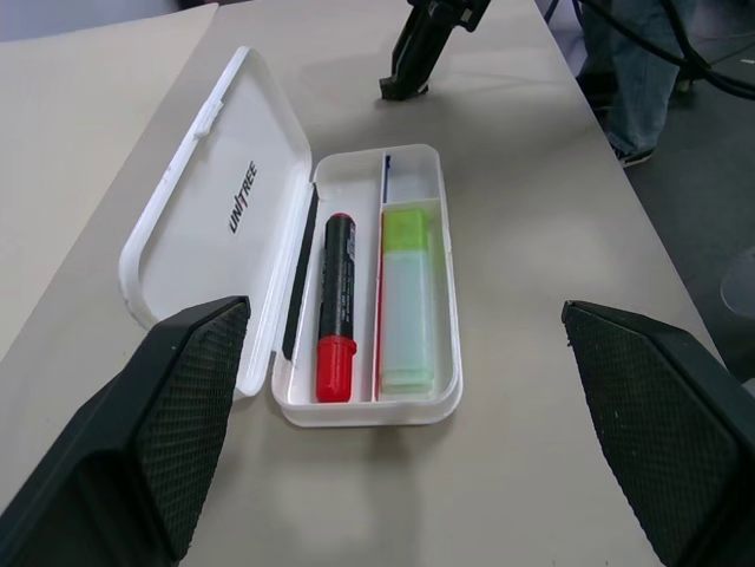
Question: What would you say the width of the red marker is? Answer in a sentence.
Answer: For the red marker, the width is 0.7 inches.

